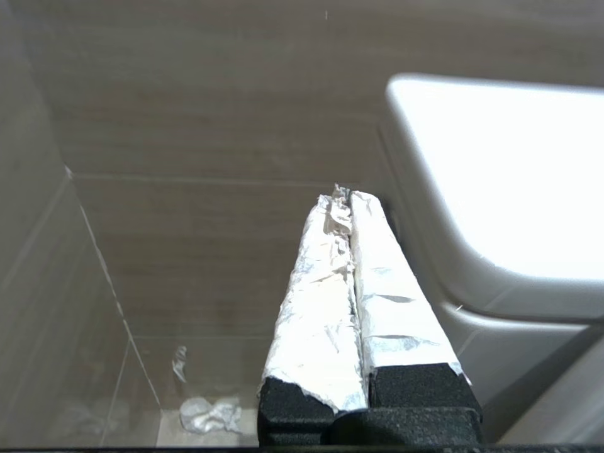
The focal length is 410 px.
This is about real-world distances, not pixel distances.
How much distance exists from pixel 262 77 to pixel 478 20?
0.673ft

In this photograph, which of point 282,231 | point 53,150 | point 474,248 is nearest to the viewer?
point 474,248

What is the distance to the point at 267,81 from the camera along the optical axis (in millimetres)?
386

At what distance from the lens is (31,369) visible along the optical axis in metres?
0.355

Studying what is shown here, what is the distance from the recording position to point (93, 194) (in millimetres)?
448

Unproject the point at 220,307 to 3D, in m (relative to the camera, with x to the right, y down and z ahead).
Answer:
(-0.119, 0.119, 0.593)

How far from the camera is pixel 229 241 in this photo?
1.667 feet

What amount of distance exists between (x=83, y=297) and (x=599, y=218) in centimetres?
48.8

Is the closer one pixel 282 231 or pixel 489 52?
pixel 489 52

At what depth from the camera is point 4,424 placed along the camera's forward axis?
0.315 meters

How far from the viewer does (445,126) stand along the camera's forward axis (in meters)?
0.235

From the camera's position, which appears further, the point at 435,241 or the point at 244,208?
the point at 244,208

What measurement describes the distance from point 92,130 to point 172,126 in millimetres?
79

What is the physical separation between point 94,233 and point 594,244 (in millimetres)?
487

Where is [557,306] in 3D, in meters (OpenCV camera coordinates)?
(0.109, 0.034, 0.171)

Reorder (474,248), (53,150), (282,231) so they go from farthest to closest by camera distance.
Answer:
(282,231) > (53,150) > (474,248)

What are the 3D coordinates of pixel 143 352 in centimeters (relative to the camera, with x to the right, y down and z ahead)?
(-26.0, 20.7, 66.3)

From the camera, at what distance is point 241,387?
0.755 meters

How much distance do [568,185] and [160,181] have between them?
1.242 ft

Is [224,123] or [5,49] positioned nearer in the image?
[5,49]

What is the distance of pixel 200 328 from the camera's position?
0.626 m

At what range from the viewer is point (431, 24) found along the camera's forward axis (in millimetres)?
368

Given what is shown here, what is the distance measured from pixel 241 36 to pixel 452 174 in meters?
0.248
